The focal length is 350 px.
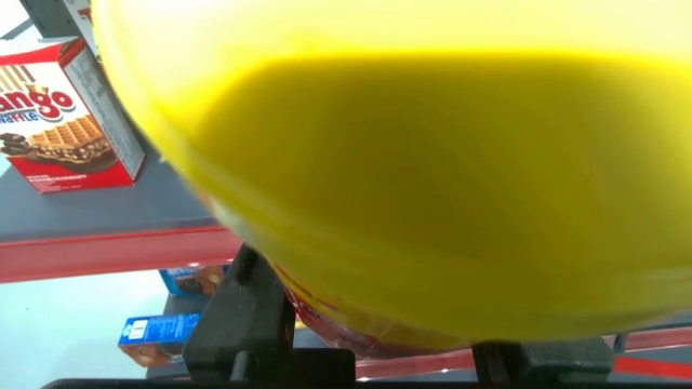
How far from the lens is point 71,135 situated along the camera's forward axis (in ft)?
1.086

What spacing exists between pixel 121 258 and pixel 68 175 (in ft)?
0.349

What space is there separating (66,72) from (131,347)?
1.599 feet

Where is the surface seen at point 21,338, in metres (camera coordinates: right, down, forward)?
(-0.994, 0.428, 1.073)

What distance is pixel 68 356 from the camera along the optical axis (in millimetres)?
1033

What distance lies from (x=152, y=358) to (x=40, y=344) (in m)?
0.737

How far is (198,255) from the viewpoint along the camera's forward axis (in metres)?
0.344

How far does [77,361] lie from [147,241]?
1.008m

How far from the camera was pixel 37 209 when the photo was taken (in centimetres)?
35.1

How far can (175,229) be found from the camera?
1.105ft

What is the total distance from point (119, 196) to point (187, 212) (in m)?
0.083

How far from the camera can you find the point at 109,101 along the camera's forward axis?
34.6 cm

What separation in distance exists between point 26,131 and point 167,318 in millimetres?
407

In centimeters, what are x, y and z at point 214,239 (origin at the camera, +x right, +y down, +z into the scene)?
(-12.5, 3.8, 33.9)

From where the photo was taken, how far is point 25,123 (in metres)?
0.316

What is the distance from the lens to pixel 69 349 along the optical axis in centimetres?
104.6

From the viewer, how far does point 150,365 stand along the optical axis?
0.646 meters

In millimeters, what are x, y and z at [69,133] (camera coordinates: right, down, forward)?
(-259, -62, 329)
